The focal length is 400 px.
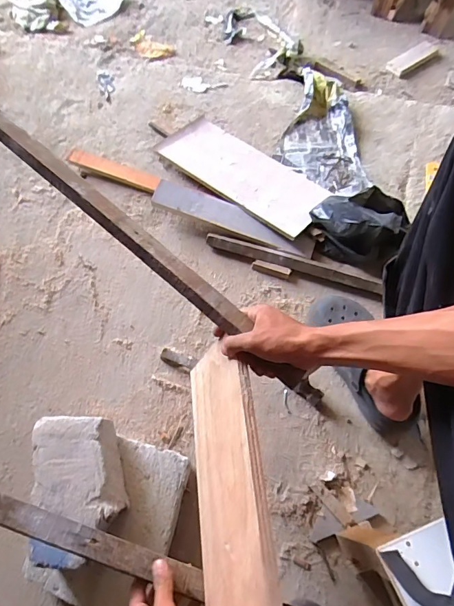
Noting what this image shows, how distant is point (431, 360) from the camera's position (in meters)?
0.382

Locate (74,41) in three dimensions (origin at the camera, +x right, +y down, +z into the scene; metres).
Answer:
(-0.440, -0.736, 1.195)

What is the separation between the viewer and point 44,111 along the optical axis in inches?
41.16

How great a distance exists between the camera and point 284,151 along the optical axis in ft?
3.282

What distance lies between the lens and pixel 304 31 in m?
1.285

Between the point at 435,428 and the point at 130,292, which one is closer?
the point at 435,428

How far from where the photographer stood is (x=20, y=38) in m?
1.176

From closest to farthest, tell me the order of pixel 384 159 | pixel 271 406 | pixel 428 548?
pixel 428 548, pixel 271 406, pixel 384 159

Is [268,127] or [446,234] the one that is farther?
[268,127]

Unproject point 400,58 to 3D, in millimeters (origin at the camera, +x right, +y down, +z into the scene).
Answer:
(483, -677, 1235)

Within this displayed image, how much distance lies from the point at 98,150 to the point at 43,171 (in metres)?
0.485

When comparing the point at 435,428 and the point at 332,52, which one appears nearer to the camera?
the point at 435,428

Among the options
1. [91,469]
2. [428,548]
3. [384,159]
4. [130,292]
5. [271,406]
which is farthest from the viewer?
[384,159]

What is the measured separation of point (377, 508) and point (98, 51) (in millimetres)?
1313

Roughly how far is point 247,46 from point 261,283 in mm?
790

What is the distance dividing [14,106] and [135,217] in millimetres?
482

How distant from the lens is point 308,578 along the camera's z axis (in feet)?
1.953

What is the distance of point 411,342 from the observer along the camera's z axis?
395mm

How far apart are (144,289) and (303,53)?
850mm

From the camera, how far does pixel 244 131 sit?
40.88 inches

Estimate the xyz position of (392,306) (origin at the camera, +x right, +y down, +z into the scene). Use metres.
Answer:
(0.242, 0.010, 0.606)

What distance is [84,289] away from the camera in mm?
817

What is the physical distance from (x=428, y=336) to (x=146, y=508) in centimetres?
46.5
